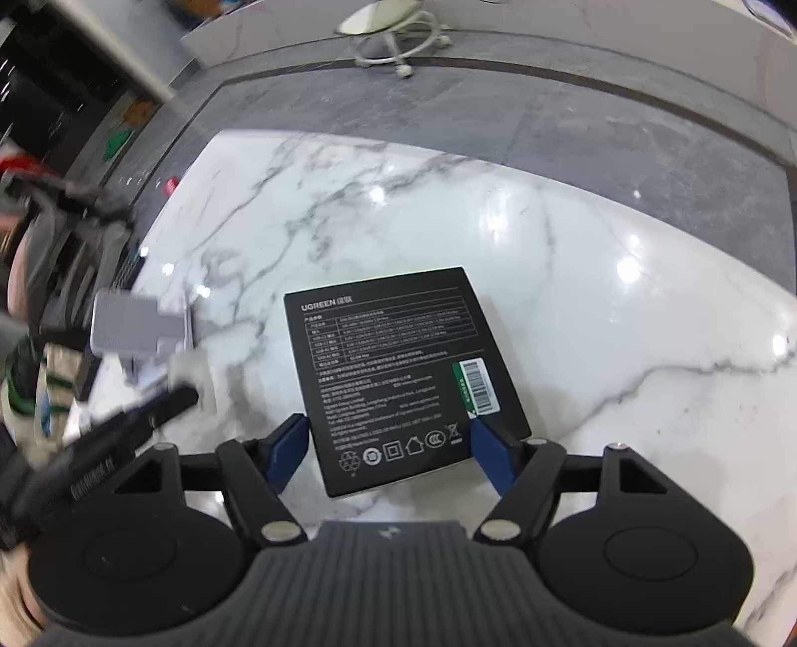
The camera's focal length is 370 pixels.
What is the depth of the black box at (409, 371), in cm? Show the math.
Actual size ≈ 7.6 cm
Endpoints: (303, 398), (498, 350)
Size in pixels = √((498 − 303)² + (398 − 350)²) = 201 px
Distance from the camera = focal length × actual size ÷ size in pixels = 370 × 7.6 ÷ 201 = 14.0 cm
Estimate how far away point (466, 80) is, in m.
0.859
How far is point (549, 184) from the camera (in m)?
0.244
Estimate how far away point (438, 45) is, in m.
0.932
